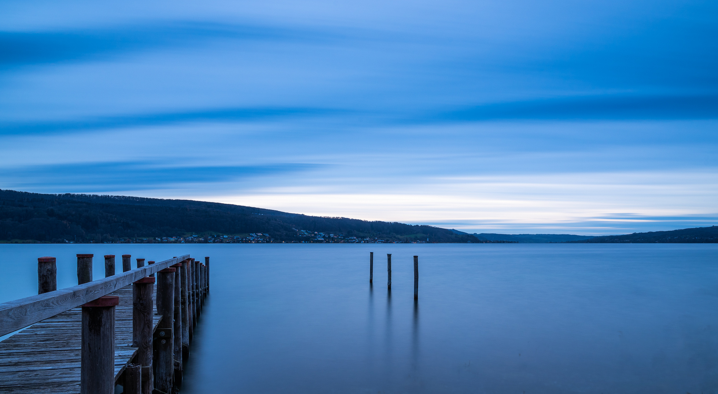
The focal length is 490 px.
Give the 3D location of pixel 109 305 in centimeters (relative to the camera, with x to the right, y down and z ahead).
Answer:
(-163, 71, 317)

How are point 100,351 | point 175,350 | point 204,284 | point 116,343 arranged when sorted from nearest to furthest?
1. point 100,351
2. point 116,343
3. point 175,350
4. point 204,284

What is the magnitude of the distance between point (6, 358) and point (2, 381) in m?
0.94

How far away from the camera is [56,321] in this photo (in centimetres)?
711

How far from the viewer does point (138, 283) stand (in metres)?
5.55

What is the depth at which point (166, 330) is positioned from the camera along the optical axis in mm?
7917

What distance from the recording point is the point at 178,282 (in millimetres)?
9953

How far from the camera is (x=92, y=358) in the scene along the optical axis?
320 centimetres

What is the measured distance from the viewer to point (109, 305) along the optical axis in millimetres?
3168

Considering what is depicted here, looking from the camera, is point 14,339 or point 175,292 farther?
point 175,292

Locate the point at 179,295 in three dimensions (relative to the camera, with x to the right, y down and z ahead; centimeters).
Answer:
(-367, 203, 996)

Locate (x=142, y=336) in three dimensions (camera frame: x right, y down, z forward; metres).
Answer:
(-2.59, 1.67, 5.81)

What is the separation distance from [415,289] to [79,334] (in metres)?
18.3

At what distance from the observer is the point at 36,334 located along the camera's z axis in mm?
6305

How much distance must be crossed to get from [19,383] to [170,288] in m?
3.37

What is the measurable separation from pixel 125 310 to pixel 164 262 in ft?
3.43

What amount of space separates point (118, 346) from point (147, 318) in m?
0.52

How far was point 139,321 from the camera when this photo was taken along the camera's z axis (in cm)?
571

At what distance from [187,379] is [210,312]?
33.6 ft

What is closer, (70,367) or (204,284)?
(70,367)

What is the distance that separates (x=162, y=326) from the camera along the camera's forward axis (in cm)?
789

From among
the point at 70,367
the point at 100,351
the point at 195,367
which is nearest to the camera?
the point at 100,351

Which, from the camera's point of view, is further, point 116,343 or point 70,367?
point 116,343
